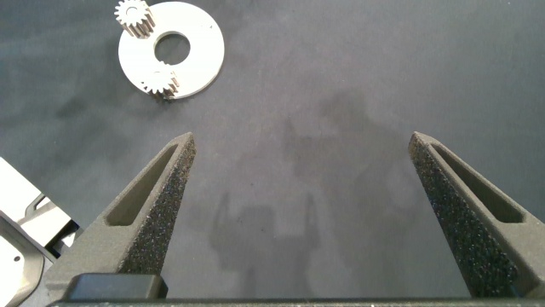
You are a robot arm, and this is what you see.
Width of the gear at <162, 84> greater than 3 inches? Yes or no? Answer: no
